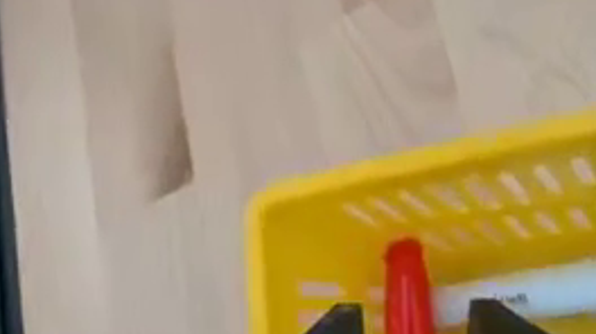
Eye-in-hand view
Query: Camera distance of pixel x=364, y=215 in mm? Answer in a sentence.
Result: From the viewpoint of this photo, pixel x=364, y=215 is 157 millimetres away.
Query: Estimate depth: pixel x=450, y=190. Give it in mm. Answer in a sentence.
Result: From the viewpoint of this photo, pixel x=450, y=190 is 144 millimetres away.
Query: I'd like the distance from the camera to pixel x=375, y=231. Give it in mm. Tell me briefly.
Result: The camera's distance to pixel x=375, y=231 comes out to 163 millimetres.
Query: Is pixel x=531, y=159 nearer to the point the photo was taken from than pixel x=412, y=287?
Result: Yes.
